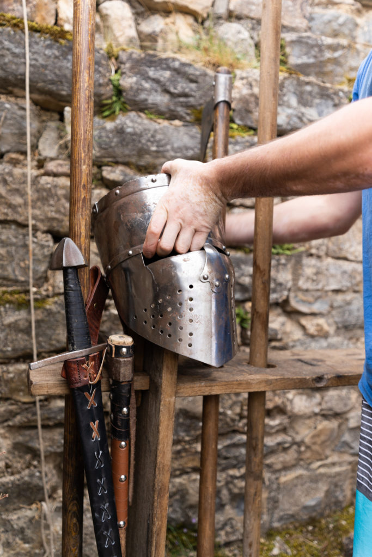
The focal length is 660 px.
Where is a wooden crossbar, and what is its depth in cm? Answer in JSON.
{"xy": [235, 373], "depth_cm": 115.7}
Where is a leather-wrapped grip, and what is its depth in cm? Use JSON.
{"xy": [75, 311], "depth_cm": 102.3}
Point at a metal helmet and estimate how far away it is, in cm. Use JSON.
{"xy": [169, 280], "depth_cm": 99.9}
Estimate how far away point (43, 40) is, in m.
1.369
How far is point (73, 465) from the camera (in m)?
1.105
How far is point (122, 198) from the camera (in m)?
1.061
